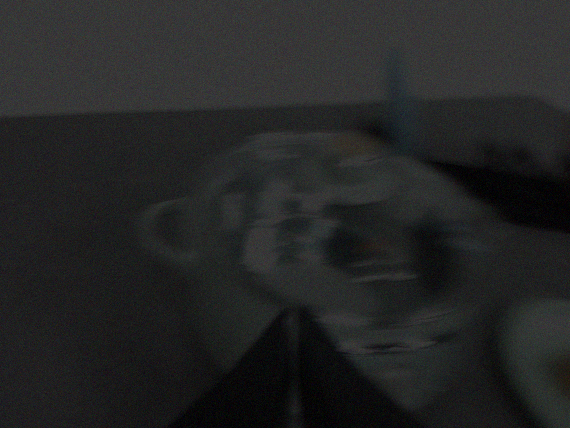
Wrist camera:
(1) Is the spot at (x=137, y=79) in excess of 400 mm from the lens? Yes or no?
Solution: yes
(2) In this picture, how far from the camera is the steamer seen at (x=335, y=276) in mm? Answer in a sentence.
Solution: In camera coordinates, the steamer seen at (x=335, y=276) has a depth of 399 mm.
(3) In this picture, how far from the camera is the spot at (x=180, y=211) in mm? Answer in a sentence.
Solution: From the viewpoint of this photo, the spot at (x=180, y=211) is 357 mm away.
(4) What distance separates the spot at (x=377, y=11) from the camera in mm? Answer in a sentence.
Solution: The z-distance from the camera to the spot at (x=377, y=11) is 806 mm.
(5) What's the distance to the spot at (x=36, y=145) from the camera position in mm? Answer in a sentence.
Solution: The distance between the lens and the spot at (x=36, y=145) is 625 mm.
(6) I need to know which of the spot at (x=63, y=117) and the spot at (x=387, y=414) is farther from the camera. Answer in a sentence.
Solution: Out of the spot at (x=63, y=117) and the spot at (x=387, y=414), the one further from the camera is the spot at (x=63, y=117).
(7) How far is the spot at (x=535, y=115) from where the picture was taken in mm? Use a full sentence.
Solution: The camera's distance to the spot at (x=535, y=115) comes out to 989 mm.
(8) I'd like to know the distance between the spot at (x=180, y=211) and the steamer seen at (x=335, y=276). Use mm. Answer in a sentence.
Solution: Between the spot at (x=180, y=211) and the steamer seen at (x=335, y=276), the distance is 152 mm.
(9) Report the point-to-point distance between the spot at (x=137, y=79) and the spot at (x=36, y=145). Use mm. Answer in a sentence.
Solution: The straight-line distance between the spot at (x=137, y=79) and the spot at (x=36, y=145) is 188 mm.
